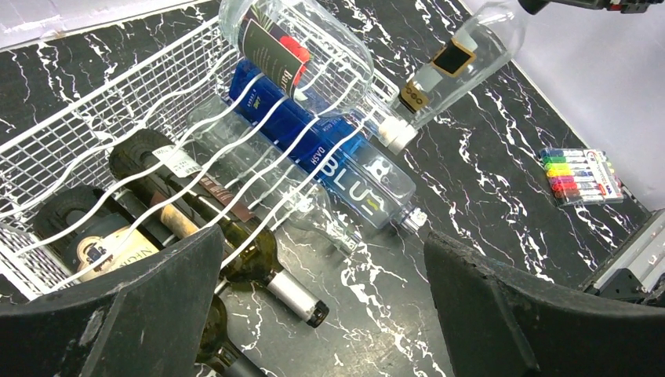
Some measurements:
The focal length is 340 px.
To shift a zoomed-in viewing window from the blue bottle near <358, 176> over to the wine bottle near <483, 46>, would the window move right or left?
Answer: Right.
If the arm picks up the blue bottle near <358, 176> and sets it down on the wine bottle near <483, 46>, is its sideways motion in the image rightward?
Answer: Yes.
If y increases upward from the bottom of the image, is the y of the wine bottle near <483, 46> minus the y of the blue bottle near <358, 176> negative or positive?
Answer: Positive.
